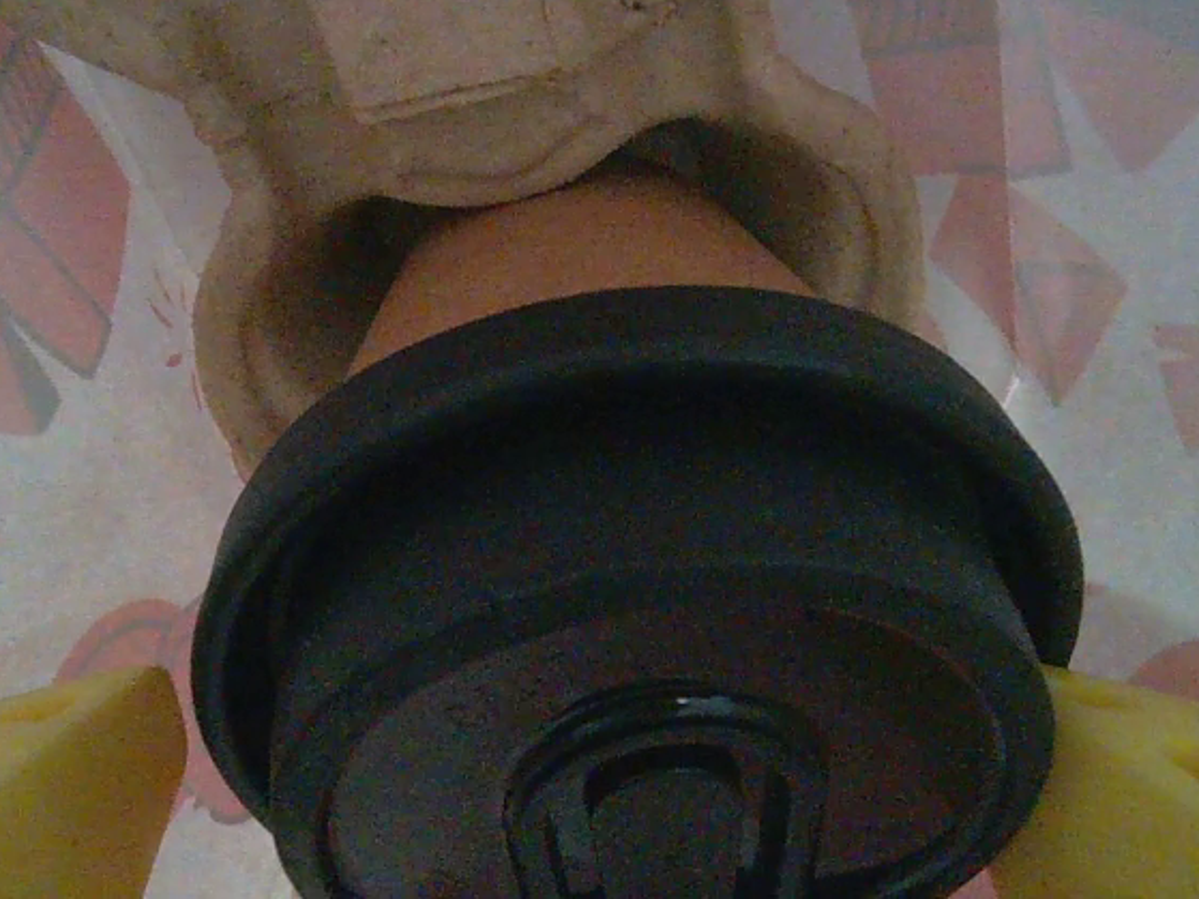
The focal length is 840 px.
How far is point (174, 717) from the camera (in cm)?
9.4
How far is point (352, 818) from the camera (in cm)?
7.7
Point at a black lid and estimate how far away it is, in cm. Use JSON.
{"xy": [620, 578], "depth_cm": 6.1}
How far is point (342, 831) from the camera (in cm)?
7.8
